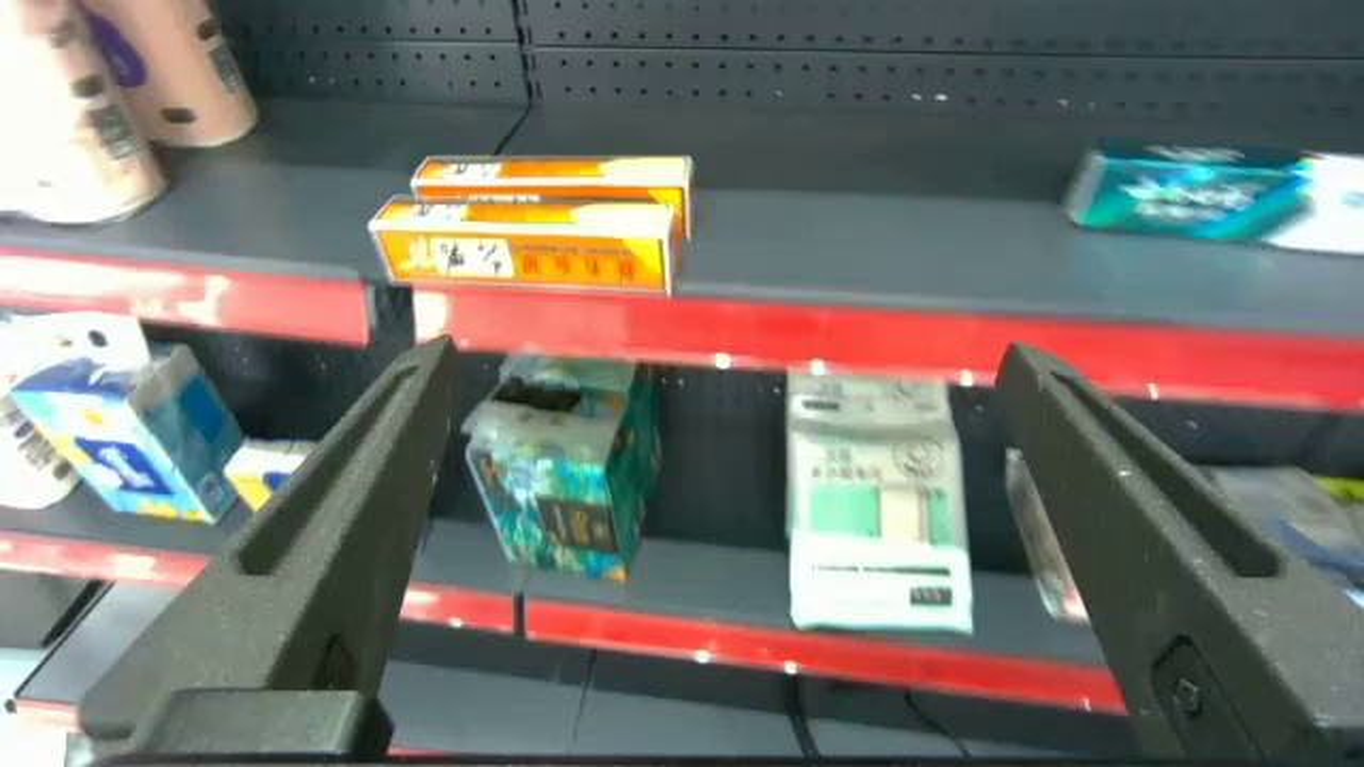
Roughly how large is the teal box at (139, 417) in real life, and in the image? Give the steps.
Real size ≈ 23.1 cm
Edge pixels: (85, 358), (224, 511)
Size in pixels = sqrt((224 - 85)^2 + (511 - 358)^2) = 207 px
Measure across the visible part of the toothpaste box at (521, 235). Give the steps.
Real size ≈ 5.0 cm
Edge pixels: (520, 284), (523, 205)
Size in pixels = sqrt((523 - 520)^2 + (284 - 205)^2) = 79 px
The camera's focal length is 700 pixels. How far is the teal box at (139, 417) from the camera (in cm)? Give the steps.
Depth = focal length * real size / size in pixels = 700 * 23.1 / 207 = 78.1 cm
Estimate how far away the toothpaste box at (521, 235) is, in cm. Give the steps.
Depth = focal length * real size / size in pixels = 700 * 5.0 / 79 = 44.3 cm
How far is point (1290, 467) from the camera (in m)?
0.816
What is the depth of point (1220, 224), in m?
0.455
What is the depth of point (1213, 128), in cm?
59.0
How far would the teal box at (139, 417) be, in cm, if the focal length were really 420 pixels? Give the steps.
Depth = focal length * real size / size in pixels = 420 * 23.1 / 207 = 46.9 cm
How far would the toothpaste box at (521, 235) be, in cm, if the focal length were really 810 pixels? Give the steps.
Depth = focal length * real size / size in pixels = 810 * 5.0 / 79 = 51.3 cm
